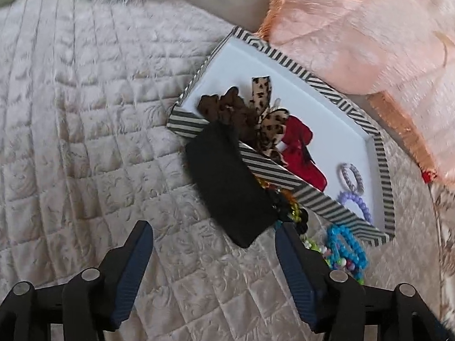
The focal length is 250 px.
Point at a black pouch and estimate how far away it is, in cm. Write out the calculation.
Position in the image: (232, 196)
Edges: (201, 132), (256, 237)
Apparent size = √((256 - 201)² + (237 - 132)²) = 119 px
Actual size ≈ 10.2 cm
Distance = focal length × actual size / apparent size = 250 × 10.2 / 119 = 21.4 cm
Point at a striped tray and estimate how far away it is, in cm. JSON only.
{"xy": [185, 122], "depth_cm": 23.2}
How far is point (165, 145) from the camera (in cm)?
23.9
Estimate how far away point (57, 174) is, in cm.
17.5
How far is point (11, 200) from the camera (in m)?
0.150
